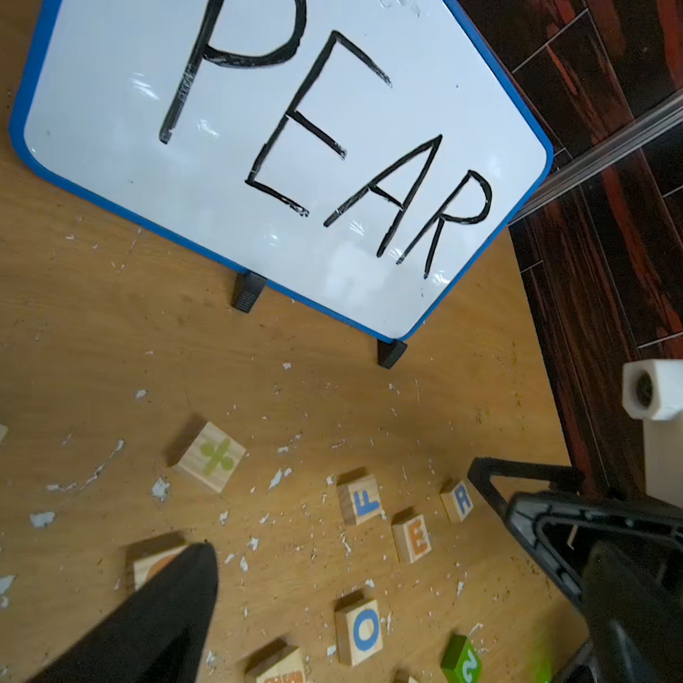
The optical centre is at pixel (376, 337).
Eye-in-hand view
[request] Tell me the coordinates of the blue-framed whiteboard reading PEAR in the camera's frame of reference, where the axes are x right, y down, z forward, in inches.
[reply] -1.7, -5.0, 10.1
